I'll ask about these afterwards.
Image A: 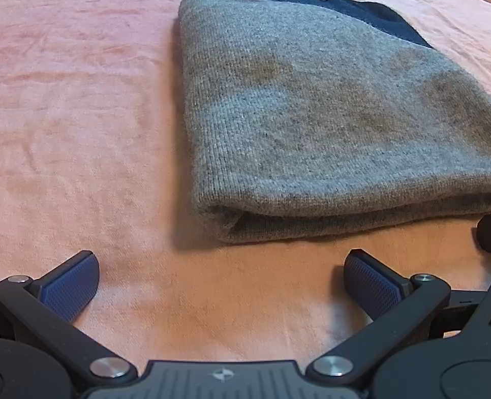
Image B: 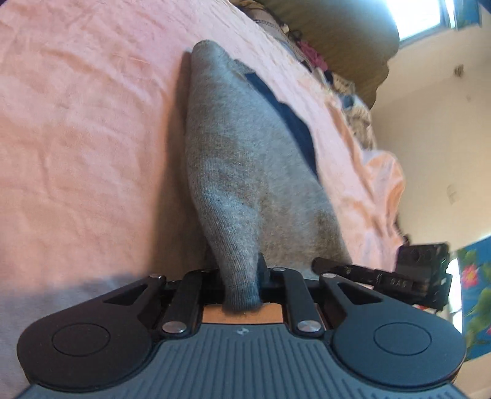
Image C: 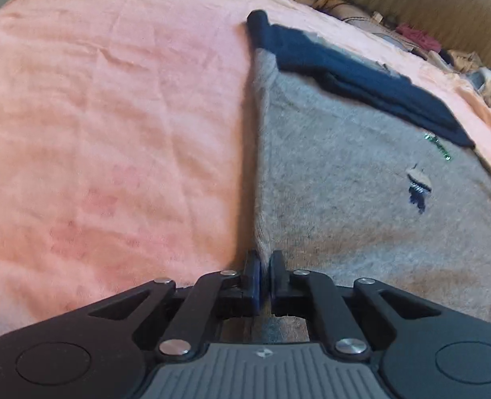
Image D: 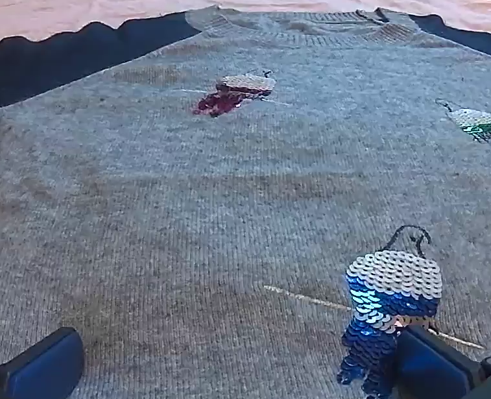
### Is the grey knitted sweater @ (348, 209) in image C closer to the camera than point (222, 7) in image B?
yep

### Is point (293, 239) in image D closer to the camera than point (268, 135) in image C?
yep

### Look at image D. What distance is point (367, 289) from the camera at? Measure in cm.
about 15 centimetres

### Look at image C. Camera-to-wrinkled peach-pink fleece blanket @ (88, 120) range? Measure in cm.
about 18 centimetres

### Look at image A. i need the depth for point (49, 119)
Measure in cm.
about 20 centimetres

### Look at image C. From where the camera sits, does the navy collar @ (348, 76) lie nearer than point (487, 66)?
yep

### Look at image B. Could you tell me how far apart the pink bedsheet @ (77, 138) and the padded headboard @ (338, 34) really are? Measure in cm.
about 174 centimetres

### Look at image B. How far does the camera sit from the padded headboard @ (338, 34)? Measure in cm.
about 117 centimetres

